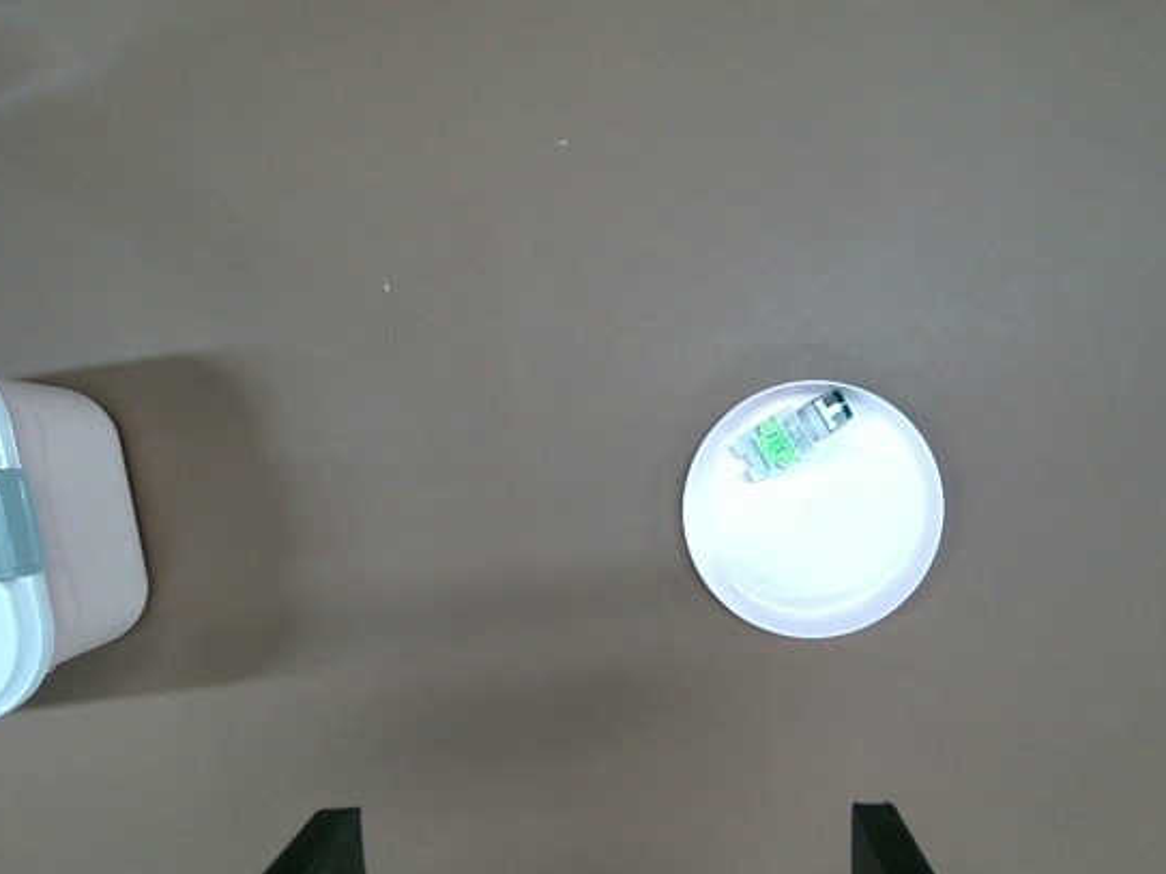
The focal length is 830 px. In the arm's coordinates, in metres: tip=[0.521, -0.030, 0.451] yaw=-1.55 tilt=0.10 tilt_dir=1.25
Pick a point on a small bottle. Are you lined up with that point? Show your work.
Small bottle: pixel (782, 441)
Going straight down, the gripper lands at: (696, 550)
Error right in the image ≈ 0.061 m
Error up in the image ≈ 0.077 m
Image right, in the arm's axes = (cos(yaw), sin(yaw)) = (cos(-1.55), sin(-1.55)) = (0.021, -1.000)
Image up, in the arm's axes = (-sin(yaw), cos(yaw)) = (1.000, 0.021)
Move = error right · image right + error up · image up = 0.061 · (0.021, -1.000) + 0.077 · (1.000, 0.021) = (0.078, -0.059) m
Target = tip + move = (0.521, -0.030) + (0.078, -0.059) = (0.599, -0.089) m
Length of the move = √(0.078² + (-0.059)²) = 0.098 m
Lined up (within 0.02 m)? 0.098 ≥ 0.02, so no
